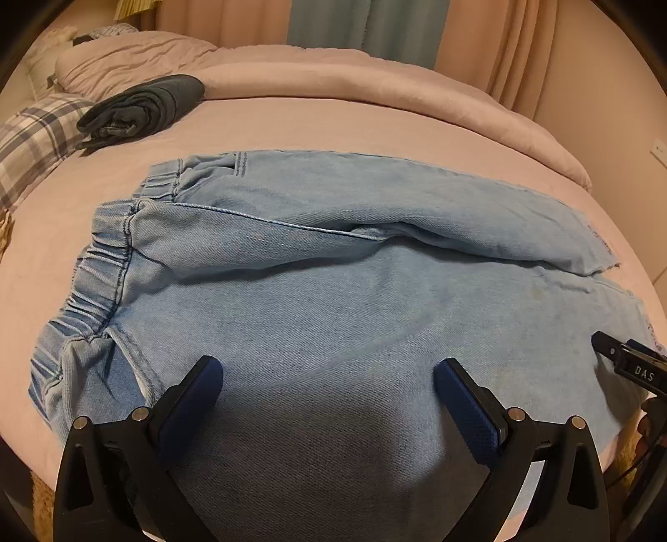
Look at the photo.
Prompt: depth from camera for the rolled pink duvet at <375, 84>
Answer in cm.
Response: 42.5 centimeters

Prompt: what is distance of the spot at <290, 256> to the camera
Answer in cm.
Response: 12.7 centimeters

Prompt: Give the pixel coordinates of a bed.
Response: <292, 121>

